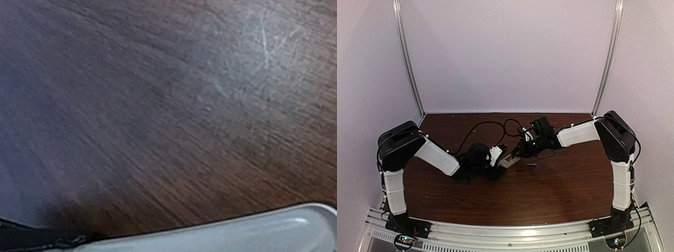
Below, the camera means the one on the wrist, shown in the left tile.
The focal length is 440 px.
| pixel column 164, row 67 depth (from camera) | 15 centimeters. |
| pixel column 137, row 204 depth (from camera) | 16 centimeters. |
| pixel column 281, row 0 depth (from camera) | 12 centimeters. |
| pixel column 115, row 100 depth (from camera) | 17 centimeters. |
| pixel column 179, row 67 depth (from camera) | 15 centimeters. |
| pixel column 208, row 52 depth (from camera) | 14 centimeters. |
